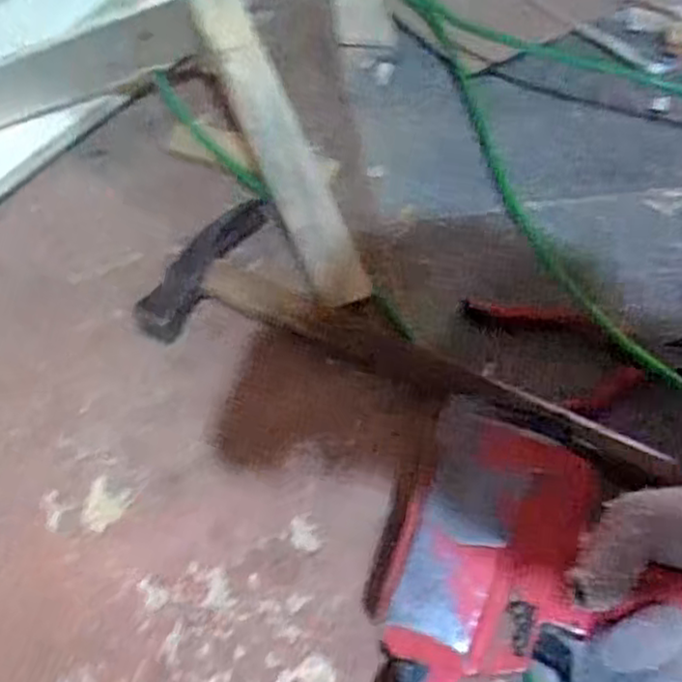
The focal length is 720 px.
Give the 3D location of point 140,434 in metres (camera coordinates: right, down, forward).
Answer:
(-0.146, 0.068, 0.512)

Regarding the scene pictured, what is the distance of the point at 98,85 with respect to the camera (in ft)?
2.215

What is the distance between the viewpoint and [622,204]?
64.5 cm

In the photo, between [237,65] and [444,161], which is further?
[444,161]

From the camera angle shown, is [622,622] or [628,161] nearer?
[622,622]

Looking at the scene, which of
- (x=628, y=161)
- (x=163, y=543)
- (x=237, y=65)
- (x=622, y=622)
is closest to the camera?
(x=622, y=622)

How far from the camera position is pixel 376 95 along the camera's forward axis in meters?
0.745

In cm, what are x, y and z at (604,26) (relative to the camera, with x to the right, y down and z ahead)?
(26.7, -31.9, 75.6)

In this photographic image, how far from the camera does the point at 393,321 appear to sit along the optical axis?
0.552m

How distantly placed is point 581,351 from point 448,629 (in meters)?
0.264

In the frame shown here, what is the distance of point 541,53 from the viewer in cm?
69.1

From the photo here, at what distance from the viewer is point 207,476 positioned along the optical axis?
0.494m

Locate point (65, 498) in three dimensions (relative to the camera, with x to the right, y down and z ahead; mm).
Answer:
(-190, 109, 481)

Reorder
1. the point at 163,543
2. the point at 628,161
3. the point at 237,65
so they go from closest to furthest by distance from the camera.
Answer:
the point at 163,543 < the point at 237,65 < the point at 628,161

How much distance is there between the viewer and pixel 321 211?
1.833ft

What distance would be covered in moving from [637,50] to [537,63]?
0.126 meters

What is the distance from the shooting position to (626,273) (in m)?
0.602

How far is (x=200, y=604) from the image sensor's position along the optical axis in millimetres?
444

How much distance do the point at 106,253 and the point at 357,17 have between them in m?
0.435

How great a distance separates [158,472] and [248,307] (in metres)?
0.142

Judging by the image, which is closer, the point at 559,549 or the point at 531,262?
the point at 559,549

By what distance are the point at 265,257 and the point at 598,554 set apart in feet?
1.146

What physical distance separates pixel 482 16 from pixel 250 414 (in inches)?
25.59
